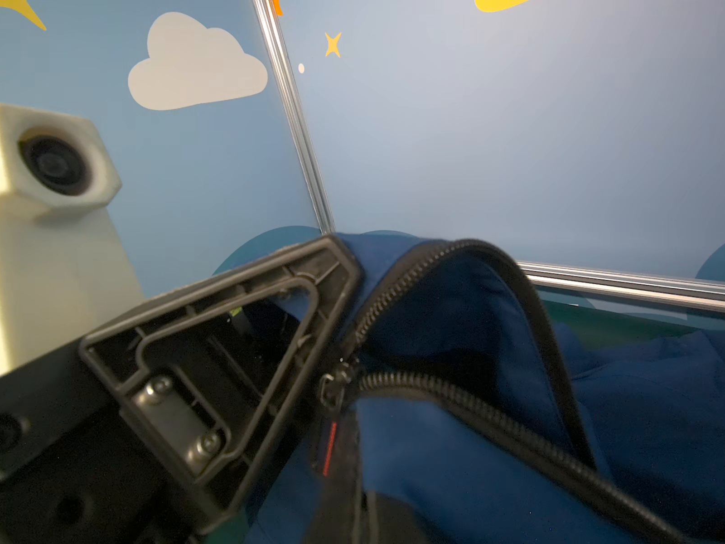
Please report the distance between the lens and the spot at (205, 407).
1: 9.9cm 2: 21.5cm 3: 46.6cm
1
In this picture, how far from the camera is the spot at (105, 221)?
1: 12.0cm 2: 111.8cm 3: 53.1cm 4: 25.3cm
1
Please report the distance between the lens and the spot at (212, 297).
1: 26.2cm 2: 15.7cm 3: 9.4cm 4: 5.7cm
3
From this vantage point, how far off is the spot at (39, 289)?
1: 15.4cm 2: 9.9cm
2
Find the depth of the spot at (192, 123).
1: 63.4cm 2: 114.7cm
1
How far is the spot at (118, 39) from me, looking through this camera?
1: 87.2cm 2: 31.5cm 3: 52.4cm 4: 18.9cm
3
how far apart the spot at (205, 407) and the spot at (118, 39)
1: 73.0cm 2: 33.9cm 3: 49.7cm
1
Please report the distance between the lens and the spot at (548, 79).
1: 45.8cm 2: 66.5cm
1
